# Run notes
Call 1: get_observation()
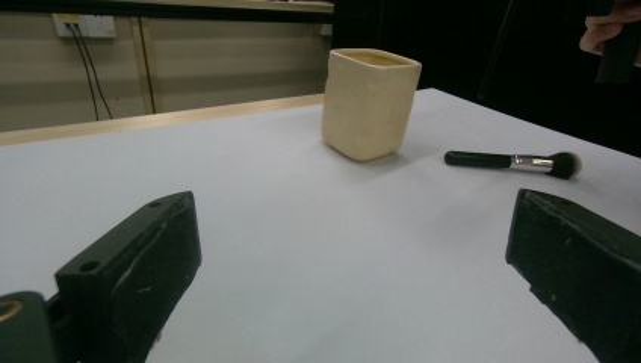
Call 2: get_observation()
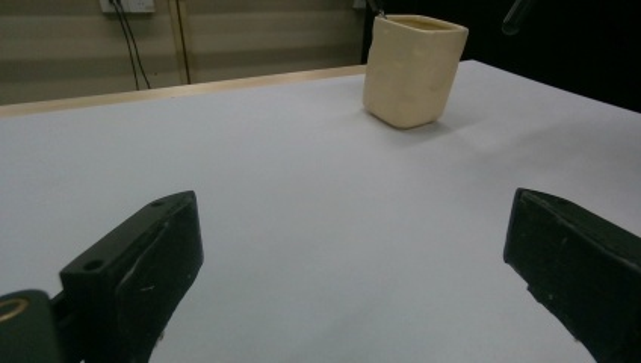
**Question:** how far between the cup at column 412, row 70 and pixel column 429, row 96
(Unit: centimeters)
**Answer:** 4.1 cm

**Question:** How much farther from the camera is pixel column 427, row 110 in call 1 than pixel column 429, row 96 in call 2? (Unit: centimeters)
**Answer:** 21.0 cm

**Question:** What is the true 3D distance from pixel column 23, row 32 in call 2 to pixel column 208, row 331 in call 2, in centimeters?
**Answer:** 139.6 cm

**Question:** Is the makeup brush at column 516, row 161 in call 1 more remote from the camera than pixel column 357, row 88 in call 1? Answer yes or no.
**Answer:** Yes

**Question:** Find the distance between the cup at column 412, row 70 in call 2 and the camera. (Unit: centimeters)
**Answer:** 33.6 cm

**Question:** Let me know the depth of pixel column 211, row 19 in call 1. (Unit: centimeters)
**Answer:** 102.5 cm

